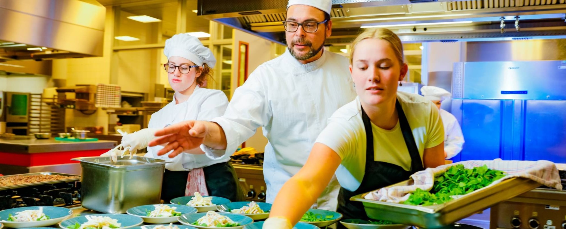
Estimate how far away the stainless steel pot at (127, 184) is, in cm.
159.7
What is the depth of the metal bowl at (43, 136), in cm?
471.9
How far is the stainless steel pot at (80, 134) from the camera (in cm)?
473.8
